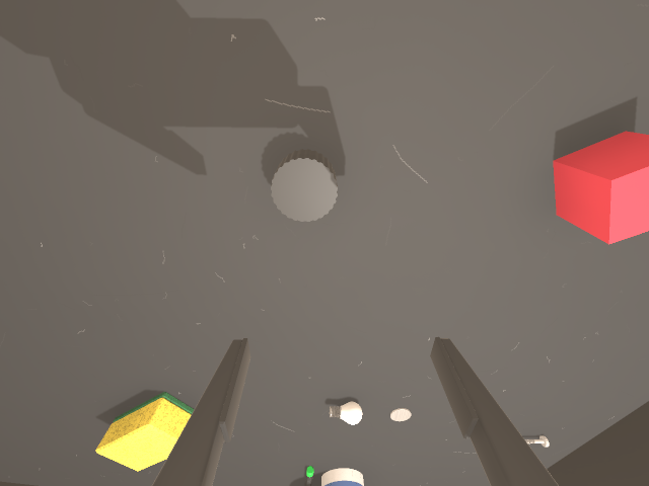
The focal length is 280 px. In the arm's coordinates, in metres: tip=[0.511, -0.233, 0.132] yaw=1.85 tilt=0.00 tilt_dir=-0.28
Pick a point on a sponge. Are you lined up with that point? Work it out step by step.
Sponge: pixel (146, 432)
Spot straight below the gripper: (331, 225)
Gap right in the picture ≈ -0.189 m
Gap up in the picture ≈ -0.220 m
Picture right, in the arm's axes = (cos(yaw), sin(yaw)) = (cos(1.85), sin(1.85)) = (-0.276, 0.961)
Picture up, in the arm's axes = (-sin(yaw), cos(yaw)) = (-0.961, -0.276)
Move = gap right × picture right + gap up × picture up = -0.189 × (-0.276, 0.961) + (-0.220) × (-0.961, -0.276) = (0.264, -0.121) m
New position = tip + move = (0.511, -0.233) + (0.264, -0.121) = (0.775, -0.354) m
Distance to move = √(0.264² + (-0.121)²) = 0.290 m
Lined up (within 0.02 m)? 0.290 ≥ 0.02, so no
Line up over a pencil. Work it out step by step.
Pencil: pixel (309, 476)
Spot straight below the gripper: (331, 225)
Gap right in the picture ≈ -0.023 m
Gap up in the picture ≈ -0.394 m
Picture right, in the arm's axes = (cos(yaw), sin(yaw)) = (cos(1.85), sin(1.85)) = (-0.276, 0.961)
Picture up, in the arm's axes = (-sin(yaw), cos(yaw)) = (-0.961, -0.276)
Move = gap right × picture right + gap up × picture up = -0.023 × (-0.276, 0.961) + (-0.394) × (-0.961, -0.276) = (0.385, 0.087) m
New position = tip + move = (0.511, -0.233) + (0.385, 0.087) = (0.896, -0.146) m
Distance to move = √(0.385² + 0.087²) = 0.395 m
Already lined up (within 0.02 m)? 0.395 ≥ 0.02, so no
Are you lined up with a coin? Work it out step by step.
Coin: pixel (401, 414)
Spot straight below the gripper: (331, 225)
Gap right in the picture ≈ 0.090 m
Gap up in the picture ≈ -0.257 m
Picture right, in the arm's axes = (cos(yaw), sin(yaw)) = (cos(1.85), sin(1.85)) = (-0.276, 0.961)
Picture up, in the arm's axes = (-sin(yaw), cos(yaw)) = (-0.961, -0.276)
Move = gap right × picture right + gap up × picture up = 0.090 × (-0.276, 0.961) + (-0.257) × (-0.961, -0.276) = (0.222, 0.157) m
New position = tip + move = (0.511, -0.233) + (0.222, 0.157) = (0.733, -0.076) m
Distance to move = √(0.222² + 0.157²) = 0.272 m
Lined up (within 0.02 m)? 0.272 ≥ 0.02, so no
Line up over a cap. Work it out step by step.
Cap: pixel (304, 185)
Spot straight below the gripper: (331, 225)
Gap right in the picture ≈ -0.019 m
Gap up in the picture ≈ 0.041 m
Picture right, in the arm's axes = (cos(yaw), sin(yaw)) = (cos(1.85), sin(1.85)) = (-0.276, 0.961)
Picture up, in the arm's axes = (-sin(yaw), cos(yaw)) = (-0.961, -0.276)
Move = gap right × picture right + gap up × picture up = -0.019 × (-0.276, 0.961) + 0.041 × (-0.961, -0.276) = (-0.034, -0.030) m
New position = tip + move = (0.511, -0.233) + (-0.034, -0.030) = (0.477, -0.263) m
Distance to move = √((-0.034)² + (-0.030)²) = 0.045 m
Already lined up (within 0.02 m)? 0.045 ≥ 0.02, so no
